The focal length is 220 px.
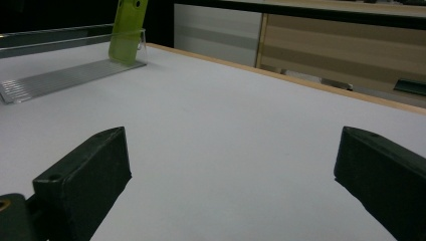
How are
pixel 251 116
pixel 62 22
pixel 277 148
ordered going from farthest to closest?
pixel 62 22, pixel 251 116, pixel 277 148

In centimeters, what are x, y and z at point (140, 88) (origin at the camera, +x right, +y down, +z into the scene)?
(-12.4, -5.4, 37.3)

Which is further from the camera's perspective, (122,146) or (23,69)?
(23,69)

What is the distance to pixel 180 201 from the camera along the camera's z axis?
183 mm

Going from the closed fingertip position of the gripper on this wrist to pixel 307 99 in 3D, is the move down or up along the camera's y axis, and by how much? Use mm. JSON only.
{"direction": "up", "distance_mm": 40}

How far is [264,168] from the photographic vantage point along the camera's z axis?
0.725 feet

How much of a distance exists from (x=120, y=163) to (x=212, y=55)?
1.729 metres

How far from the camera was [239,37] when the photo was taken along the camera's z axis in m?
1.535

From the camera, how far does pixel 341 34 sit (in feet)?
4.025

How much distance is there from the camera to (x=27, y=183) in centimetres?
19.2

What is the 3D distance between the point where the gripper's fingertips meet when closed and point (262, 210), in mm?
100

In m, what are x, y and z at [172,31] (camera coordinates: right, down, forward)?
(-0.283, -0.622, 1.528)

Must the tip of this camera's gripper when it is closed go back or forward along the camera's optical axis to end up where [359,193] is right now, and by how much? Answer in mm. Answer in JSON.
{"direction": "back", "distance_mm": 31}

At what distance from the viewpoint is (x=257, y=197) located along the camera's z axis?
0.189 meters

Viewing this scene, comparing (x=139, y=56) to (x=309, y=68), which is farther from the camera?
(x=309, y=68)

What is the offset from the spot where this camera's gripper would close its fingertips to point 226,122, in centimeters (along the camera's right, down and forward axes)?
(1.0, -0.3, 17.8)

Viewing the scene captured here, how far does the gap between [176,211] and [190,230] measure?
0.80 inches

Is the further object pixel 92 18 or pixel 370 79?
pixel 370 79

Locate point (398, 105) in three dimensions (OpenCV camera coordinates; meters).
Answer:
(0.352, -0.027, 0.410)

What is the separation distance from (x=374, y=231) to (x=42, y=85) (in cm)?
44.3

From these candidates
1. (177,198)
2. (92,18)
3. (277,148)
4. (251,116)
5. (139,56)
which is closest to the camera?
(177,198)

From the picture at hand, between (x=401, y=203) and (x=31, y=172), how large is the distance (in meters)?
0.266

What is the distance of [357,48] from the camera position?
1216mm

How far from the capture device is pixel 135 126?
0.276 metres

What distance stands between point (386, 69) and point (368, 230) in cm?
136.4

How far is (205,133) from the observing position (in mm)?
266
